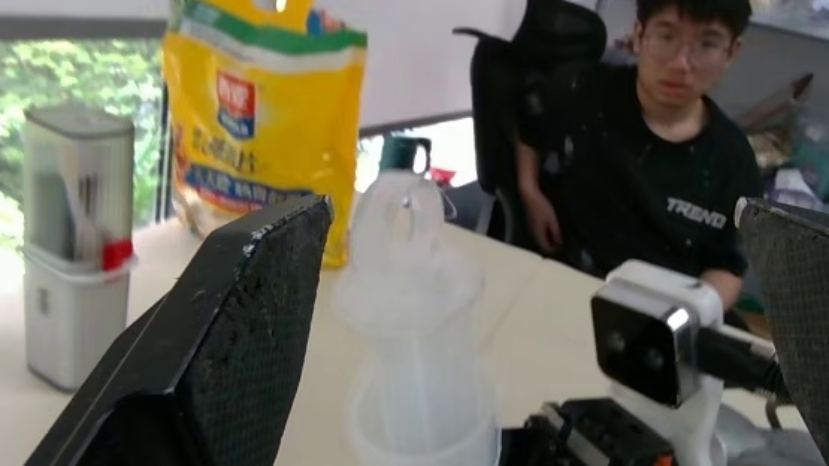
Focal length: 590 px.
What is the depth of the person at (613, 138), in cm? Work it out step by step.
True span ≈ 43.7 cm
Edge pixels: (514, 146), (742, 130)
Span in the image = √((742 − 514)² + (146 − 130)²) = 229 px
Distance = focal length × true span / span in the image = 590 × 43.7 / 229 = 112.6 cm
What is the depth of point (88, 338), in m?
0.390
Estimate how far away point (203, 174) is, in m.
0.572
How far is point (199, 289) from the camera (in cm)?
6.7
